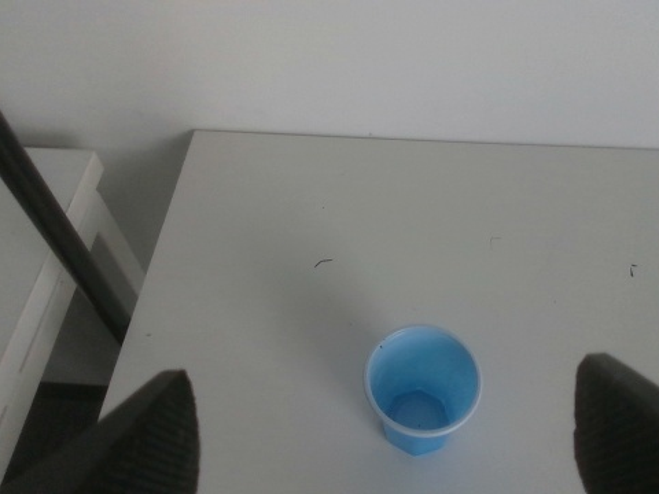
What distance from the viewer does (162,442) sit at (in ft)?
0.34

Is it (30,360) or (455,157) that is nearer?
(30,360)

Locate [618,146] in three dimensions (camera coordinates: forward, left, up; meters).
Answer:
(0.584, -0.278, 0.097)

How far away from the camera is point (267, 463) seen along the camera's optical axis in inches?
17.16

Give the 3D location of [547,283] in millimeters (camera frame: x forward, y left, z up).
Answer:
(507, -181, -30)

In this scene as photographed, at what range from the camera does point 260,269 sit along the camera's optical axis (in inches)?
21.06

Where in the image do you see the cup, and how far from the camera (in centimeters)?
(423,389), 45.3 centimeters

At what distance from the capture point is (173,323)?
1.672 feet

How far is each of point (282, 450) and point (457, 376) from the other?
0.14 m

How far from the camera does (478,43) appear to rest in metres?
0.51

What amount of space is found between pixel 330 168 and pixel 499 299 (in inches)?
8.20

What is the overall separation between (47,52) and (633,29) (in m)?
0.51

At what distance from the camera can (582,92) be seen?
1.769ft

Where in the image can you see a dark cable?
(28, 192)

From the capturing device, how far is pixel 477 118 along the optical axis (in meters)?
0.58

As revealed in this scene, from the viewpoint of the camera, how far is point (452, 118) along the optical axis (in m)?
0.58

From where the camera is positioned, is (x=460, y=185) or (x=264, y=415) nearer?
(x=264, y=415)

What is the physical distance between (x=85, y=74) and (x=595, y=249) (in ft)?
1.61

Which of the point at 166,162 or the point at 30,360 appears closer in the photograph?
the point at 30,360
